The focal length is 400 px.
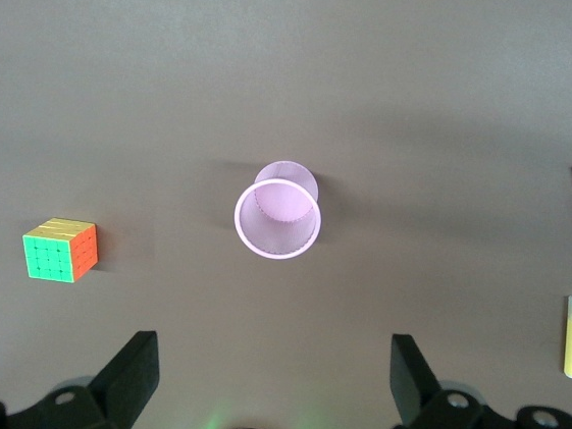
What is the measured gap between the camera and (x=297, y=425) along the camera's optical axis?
0.635m

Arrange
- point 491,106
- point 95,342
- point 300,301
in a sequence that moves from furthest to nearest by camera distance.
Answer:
point 95,342, point 300,301, point 491,106

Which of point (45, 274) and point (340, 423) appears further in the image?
point (340, 423)

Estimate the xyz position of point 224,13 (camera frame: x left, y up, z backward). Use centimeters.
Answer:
(6.7, 22.2, -43.3)

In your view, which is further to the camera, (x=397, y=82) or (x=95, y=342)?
(x=95, y=342)

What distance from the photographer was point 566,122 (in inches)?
17.31

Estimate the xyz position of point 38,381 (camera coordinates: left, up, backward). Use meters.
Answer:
(0.399, -0.269, -0.649)

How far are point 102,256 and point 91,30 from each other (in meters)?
0.290

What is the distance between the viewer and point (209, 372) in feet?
2.010

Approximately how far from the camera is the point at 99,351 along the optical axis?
2.023 feet

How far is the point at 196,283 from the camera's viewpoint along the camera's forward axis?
0.559 metres

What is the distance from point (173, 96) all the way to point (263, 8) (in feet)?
0.472

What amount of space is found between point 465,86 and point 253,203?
0.915ft

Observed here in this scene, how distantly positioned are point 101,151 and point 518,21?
19.92 inches

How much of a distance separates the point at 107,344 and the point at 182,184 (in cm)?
29.3

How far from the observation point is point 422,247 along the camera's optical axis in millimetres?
508

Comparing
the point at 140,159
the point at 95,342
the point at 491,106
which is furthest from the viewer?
the point at 95,342

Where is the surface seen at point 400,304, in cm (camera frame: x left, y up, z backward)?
(-15.8, -12.4, -54.1)

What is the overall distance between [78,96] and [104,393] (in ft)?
1.501

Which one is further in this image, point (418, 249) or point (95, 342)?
point (95, 342)

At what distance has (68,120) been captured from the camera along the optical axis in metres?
0.492

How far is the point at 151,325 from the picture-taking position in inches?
23.27

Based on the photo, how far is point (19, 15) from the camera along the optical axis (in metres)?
0.454
